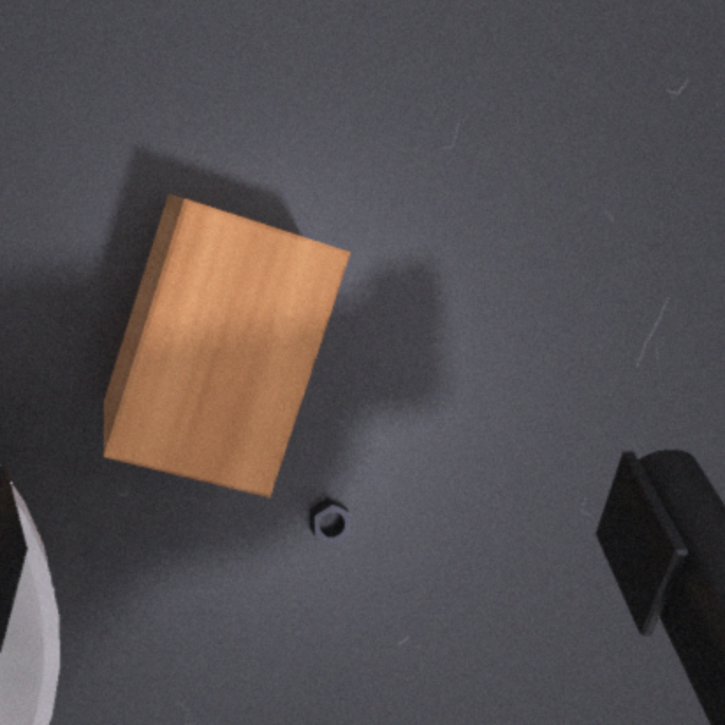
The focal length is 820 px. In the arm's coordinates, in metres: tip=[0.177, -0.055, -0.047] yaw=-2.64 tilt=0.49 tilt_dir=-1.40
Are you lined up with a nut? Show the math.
Nut: pixel (333, 532)
Going straight down, the gripper lands at: (275, 440)
Gap right in the picture ≈ 0.023 m
Gap up in the picture ≈ -0.039 m
Picture right, in the arm's axes = (cos(yaw), sin(yaw)) = (cos(-2.64), sin(-2.64)) = (-0.877, -0.481)
Picture up, in the arm's axes = (-sin(yaw), cos(yaw)) = (0.481, -0.877)
Move = gap right · picture right + gap up · picture up = 0.023 · (-0.877, -0.481) + (-0.039) · (0.481, -0.877) = (-0.039, 0.023) m
New position = tip + move = (0.177, -0.055) + (-0.039, 0.023) = (0.138, -0.032) m
Distance to move = √((-0.039)² + 0.023²) = 0.045 m
Lined up (within 0.02 m)? 0.045 ≥ 0.02, so no
